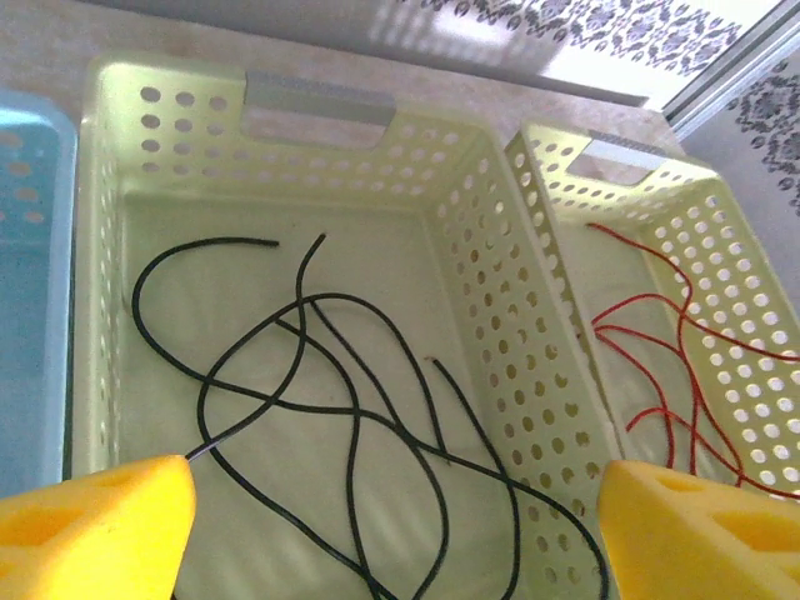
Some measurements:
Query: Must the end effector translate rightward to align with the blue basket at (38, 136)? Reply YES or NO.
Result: NO.
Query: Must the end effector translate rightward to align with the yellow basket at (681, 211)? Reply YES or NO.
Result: YES.
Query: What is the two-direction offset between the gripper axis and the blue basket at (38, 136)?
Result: The in-plane displacement from the gripper axis to the blue basket at (38, 136) amounts to 13.5 centimeters to the left and 4.8 centimeters up.
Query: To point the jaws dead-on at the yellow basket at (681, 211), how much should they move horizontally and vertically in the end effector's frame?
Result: Move the gripper 24.4 centimeters to the right and 4.0 centimeters down.
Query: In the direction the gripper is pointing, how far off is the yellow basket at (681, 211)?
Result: The yellow basket at (681, 211): 34.0 centimeters.
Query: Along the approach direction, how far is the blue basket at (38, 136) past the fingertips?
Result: Roughly 12.2 centimeters.
